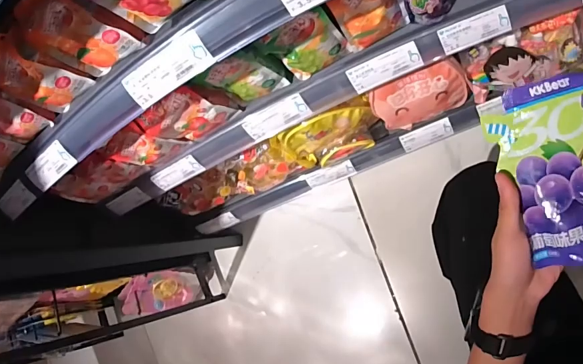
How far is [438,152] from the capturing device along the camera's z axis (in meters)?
0.854

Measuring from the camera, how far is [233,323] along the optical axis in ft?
3.484

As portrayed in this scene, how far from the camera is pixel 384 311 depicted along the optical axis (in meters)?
0.894

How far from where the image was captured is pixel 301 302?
980mm

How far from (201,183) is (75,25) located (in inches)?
20.03

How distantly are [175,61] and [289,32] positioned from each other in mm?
145

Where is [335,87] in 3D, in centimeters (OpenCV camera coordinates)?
(5.7, -12.6, 53.4)

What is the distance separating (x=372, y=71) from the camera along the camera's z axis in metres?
0.518

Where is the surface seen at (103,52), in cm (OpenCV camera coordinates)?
(-18.7, -12.1, 35.4)

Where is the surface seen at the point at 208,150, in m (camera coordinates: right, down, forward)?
(-0.128, -0.047, 0.615)

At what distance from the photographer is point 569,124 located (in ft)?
0.932

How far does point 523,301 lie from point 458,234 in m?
0.249

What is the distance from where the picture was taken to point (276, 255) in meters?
1.008

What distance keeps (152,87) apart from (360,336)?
762mm

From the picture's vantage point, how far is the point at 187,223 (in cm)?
91.9

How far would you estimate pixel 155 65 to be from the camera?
36.7 centimetres
